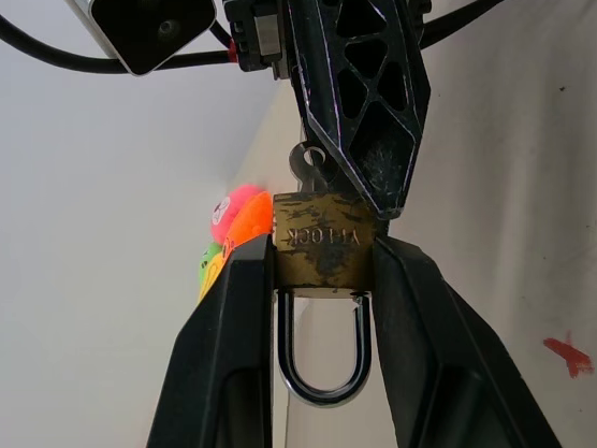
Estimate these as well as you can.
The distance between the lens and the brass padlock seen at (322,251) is 9.5 centimeters.
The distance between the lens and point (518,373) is 6.7 centimeters.
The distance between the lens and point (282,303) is 9.8 centimeters.
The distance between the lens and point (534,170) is 16.4 centimeters.
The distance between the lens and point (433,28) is 17.1 centimeters.
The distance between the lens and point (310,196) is 9.9 centimeters.
